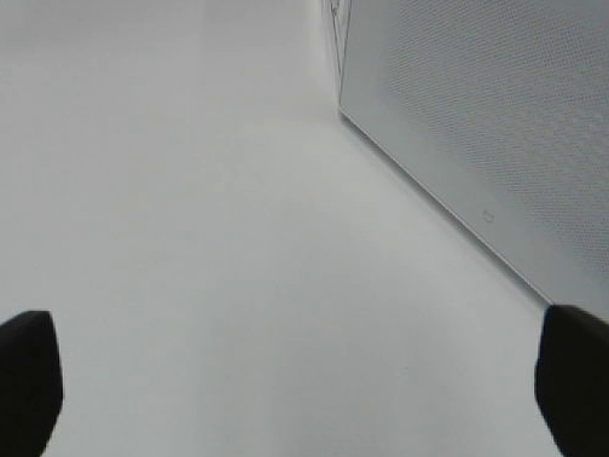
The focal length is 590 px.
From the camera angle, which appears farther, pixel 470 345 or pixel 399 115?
pixel 399 115

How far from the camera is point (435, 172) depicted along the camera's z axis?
44.3 cm

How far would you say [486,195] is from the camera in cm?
40.7

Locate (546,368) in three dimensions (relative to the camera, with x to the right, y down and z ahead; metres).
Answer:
(0.048, 0.027, 0.120)

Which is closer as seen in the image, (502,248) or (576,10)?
(576,10)

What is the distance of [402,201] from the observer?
46.7cm

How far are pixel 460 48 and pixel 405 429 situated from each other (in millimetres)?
230

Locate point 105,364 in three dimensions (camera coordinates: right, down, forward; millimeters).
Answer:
(-120, 82, 368)

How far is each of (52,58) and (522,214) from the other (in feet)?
1.497

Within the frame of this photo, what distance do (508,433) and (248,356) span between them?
0.157m

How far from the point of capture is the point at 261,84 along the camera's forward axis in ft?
1.831

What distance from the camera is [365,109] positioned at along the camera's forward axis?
1.602ft

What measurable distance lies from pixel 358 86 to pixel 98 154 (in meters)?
0.221

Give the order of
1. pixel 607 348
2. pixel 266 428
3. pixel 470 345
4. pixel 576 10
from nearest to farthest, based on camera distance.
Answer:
1. pixel 607 348
2. pixel 576 10
3. pixel 266 428
4. pixel 470 345

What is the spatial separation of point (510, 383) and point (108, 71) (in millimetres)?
441

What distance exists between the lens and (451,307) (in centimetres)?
40.5

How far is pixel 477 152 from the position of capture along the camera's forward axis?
1.297 feet

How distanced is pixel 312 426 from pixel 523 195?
190 mm

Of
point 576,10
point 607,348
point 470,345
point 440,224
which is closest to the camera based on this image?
point 607,348

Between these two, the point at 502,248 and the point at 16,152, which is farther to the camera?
the point at 16,152

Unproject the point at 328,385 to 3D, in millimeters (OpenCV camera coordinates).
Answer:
(14, 93, 364)

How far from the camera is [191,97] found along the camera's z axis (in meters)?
0.543

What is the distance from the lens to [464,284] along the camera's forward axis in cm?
41.7
